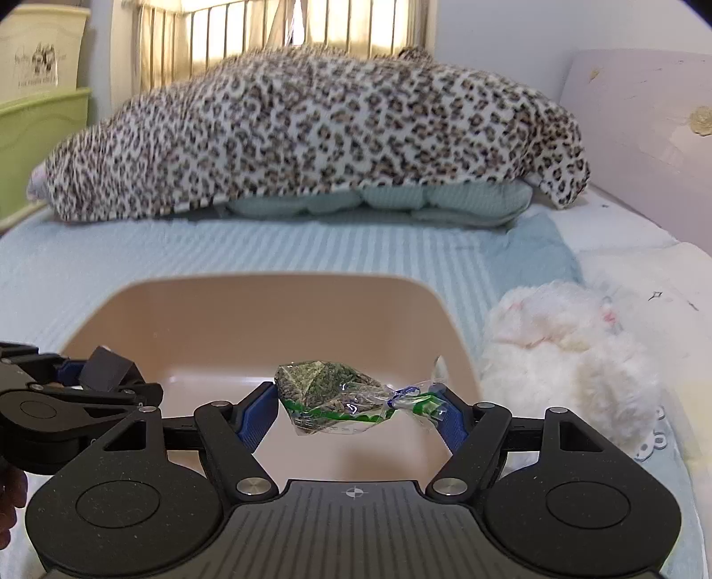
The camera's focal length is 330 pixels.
Quick one: depth of the leopard-print blanket at (312, 134)? Use a full sentence. By my estimate, the leopard-print blanket at (312, 134) is 560 millimeters from the camera.
Any idea how far point (419, 157) is from the leopard-print blanket at (312, 134)? Use a full sentence. The distance from point (419, 157) to the leopard-print blanket at (312, 134) is 209 millimeters.
How far off is the white fluffy toy at (570, 356) from whoever took this picture? Use a full sentence. In camera coordinates, the white fluffy toy at (570, 356) has a depth of 227 millimeters.
Who's closer to the camera, point (502, 419) or the black box at (107, 368)? Use a full sentence. Of point (502, 419) and the black box at (107, 368), nearest the camera position is point (502, 419).
depth from camera for point (398, 196)
Use a full sentence. The camera depth at point (398, 196) is 664 millimeters.
What is the depth value of point (410, 39)? Use a full sentence. Point (410, 39) lies at roughly 1146 millimeters from the camera.
Which one is more in the foreground, point (419, 157) or point (149, 422)? Use a full sentence. Between point (419, 157) and point (149, 422), the one more in the foreground is point (149, 422).
What depth would a depth sensor at the camera report for point (178, 230)? Use a full sentence. In this image, the depth of point (178, 230) is roughly 616 millimeters.
